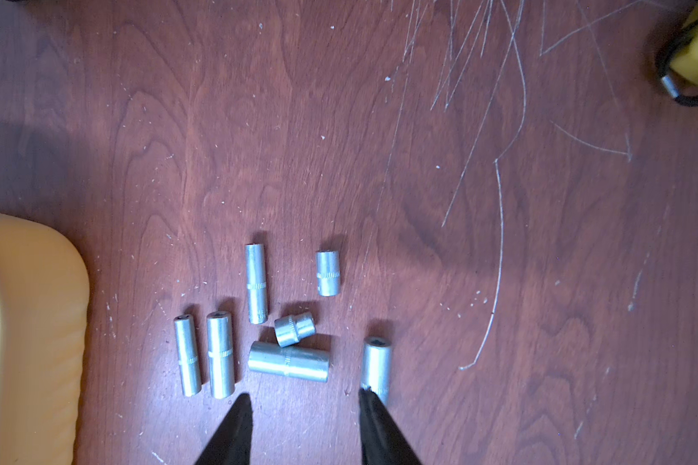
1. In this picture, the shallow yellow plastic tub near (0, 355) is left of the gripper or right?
left
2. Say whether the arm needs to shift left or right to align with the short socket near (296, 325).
left
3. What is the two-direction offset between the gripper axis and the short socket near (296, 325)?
left by 10 mm; down by 22 mm
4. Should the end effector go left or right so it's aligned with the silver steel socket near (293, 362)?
left
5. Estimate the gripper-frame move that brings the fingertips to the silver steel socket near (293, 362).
left by 12 mm; down by 40 mm; forward by 57 mm
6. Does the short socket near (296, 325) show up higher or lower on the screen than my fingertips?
higher
